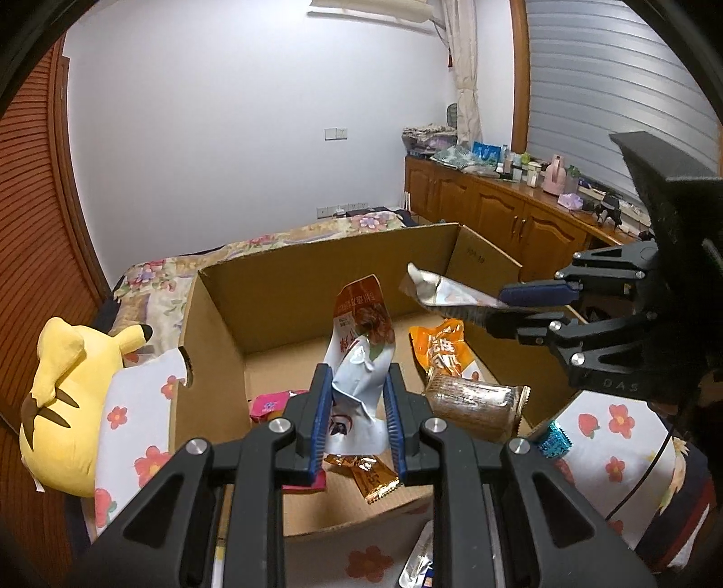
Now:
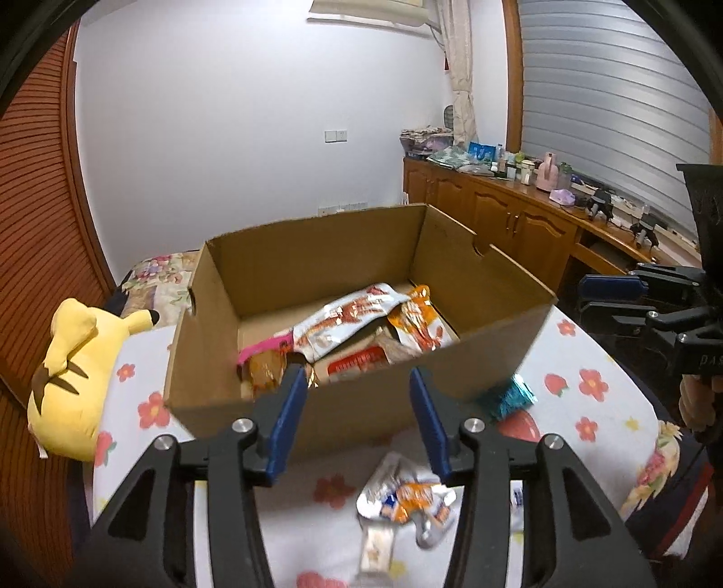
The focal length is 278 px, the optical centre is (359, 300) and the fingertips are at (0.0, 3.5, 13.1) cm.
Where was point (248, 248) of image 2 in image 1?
[250, 277]
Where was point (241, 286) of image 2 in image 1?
[244, 321]
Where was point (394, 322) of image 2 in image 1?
[424, 363]
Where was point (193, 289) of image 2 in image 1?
[185, 345]
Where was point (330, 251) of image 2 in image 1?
[348, 280]
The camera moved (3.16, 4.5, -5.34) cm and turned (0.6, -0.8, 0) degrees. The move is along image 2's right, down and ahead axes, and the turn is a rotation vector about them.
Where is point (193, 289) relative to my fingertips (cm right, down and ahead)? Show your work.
In image 1: (185, 345)
Lens distortion: too large to triangulate
Depth by eye ≈ 22.2 cm
Right of the camera ≈ -15.2 cm
Down from the camera ≈ -1.0 cm
Offset = (right, down, depth) - fingertips = (-15.2, -1.0, 22.2) - (0.0, 3.5, 13.1) = (-15.2, -4.5, 9.1) cm
Would closing now pinch that exact spot? no
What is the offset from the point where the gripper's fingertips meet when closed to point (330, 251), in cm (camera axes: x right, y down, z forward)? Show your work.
In image 1: (348, 280)
Lens distortion: small
Without the rotation = (348, 280) rotated by (-0.6, 0.8, 0) degrees = (352, 283)
Shift in y = 283 - 251 = 32 px
Pixels from centre = 283 - 300 = -17 px
Depth = (focal length × move down - pixels from centre × move ahead) / shift = (278 × 4.5 - (-17) × (-5.34)) / 32 = (1251 - 90.78) / 32 = 1160.22 / 32 = 36.3 cm
Right of the camera = (x - centre x) × depth / focal length = (330 - 359) × 36.3 / 278 = -3.8 cm
Down from the camera = (y - centre y) × depth / focal length = (251 - 300) × 36.3 / 278 = -6.4 cm
Offset = (right, down, depth) - fingertips = (-3.8, -6.4, 36.3) - (0.0, 3.5, 13.1) = (-3.8, -9.9, 23.2) cm
Would closing now pinch that exact spot? no
